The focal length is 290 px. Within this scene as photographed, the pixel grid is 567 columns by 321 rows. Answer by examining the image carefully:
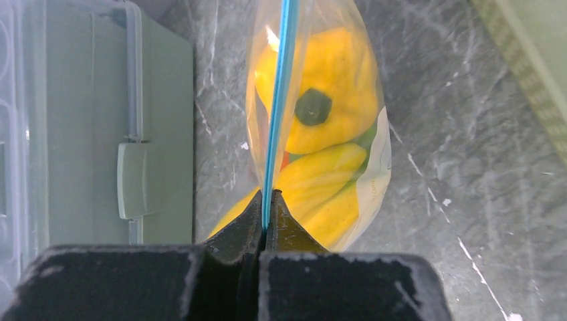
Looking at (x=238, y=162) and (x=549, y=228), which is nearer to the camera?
(x=549, y=228)

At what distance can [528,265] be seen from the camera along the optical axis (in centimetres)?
27.0

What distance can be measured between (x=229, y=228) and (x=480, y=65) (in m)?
0.305

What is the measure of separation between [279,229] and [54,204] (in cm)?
30.4

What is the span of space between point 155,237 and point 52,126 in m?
0.174

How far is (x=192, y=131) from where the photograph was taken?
443 millimetres

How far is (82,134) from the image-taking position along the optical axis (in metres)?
0.307

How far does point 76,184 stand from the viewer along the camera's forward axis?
0.305 meters

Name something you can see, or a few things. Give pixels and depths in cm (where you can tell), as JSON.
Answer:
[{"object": "food", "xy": [328, 73], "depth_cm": 15.1}, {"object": "storage box", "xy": [154, 134], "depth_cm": 36.6}, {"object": "table", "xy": [469, 166], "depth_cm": 28.8}, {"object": "zipper", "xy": [284, 81]}, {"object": "zip-top bag", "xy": [372, 161], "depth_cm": 18.0}]

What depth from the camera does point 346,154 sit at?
0.574 feet

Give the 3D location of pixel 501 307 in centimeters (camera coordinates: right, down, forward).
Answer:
(21.5, 14.3, 28.1)

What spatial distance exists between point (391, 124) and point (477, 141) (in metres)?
0.083

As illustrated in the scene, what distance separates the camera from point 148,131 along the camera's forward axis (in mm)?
356

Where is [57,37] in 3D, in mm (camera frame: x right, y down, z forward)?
(-222, -123, 282)

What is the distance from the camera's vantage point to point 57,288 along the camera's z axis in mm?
31

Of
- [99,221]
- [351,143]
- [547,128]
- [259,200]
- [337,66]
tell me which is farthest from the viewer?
[99,221]

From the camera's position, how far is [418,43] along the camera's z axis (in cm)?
30.4

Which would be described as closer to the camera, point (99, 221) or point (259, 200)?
point (259, 200)
